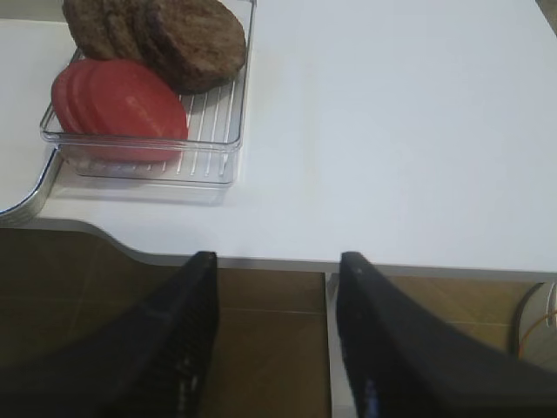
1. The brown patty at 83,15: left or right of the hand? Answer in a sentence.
That's left.
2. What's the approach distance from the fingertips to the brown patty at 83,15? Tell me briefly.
Roughly 25.6cm.
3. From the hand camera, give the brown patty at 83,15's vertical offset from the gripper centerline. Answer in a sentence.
It's 7.6cm up.
